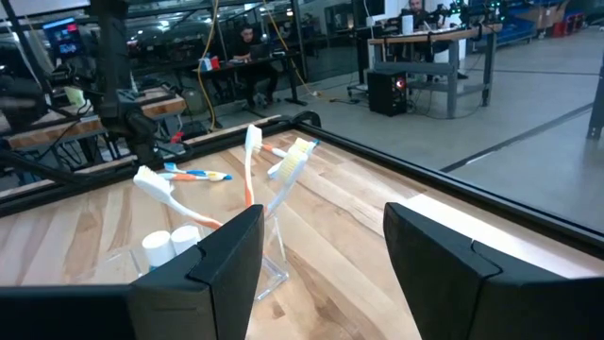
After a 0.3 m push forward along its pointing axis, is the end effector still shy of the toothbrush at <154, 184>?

No

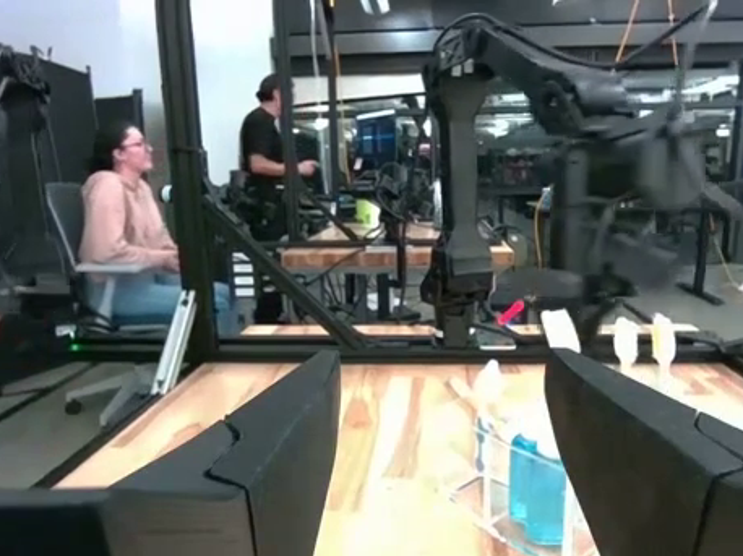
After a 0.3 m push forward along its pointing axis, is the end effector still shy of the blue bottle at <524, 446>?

No

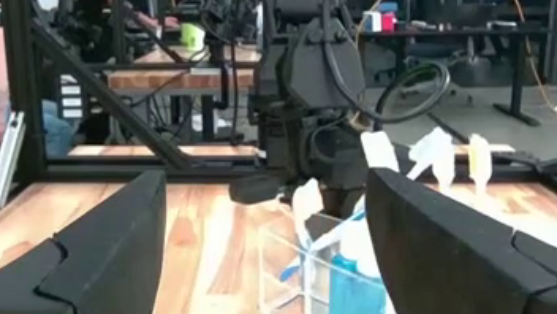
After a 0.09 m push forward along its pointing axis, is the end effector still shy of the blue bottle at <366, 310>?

Yes

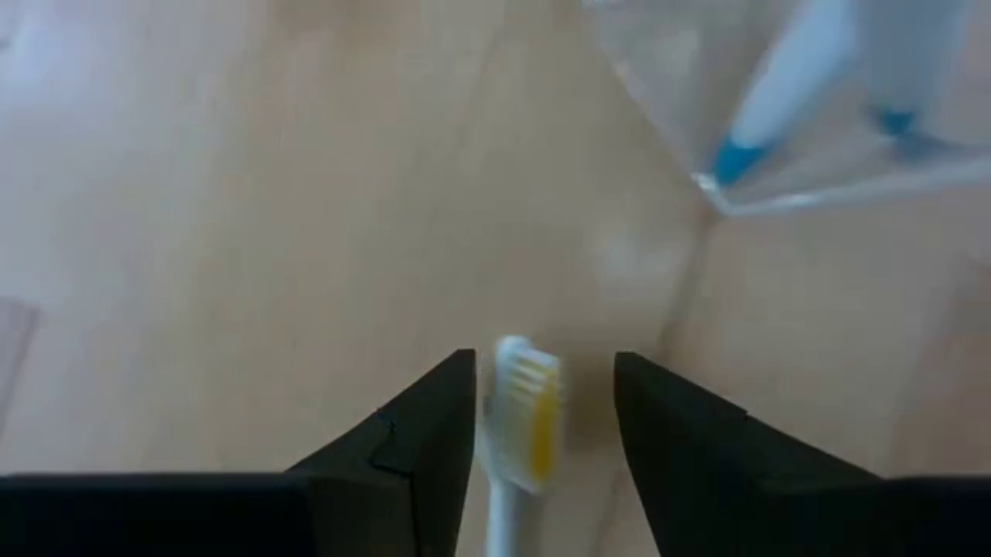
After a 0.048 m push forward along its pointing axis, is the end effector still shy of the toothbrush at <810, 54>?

No

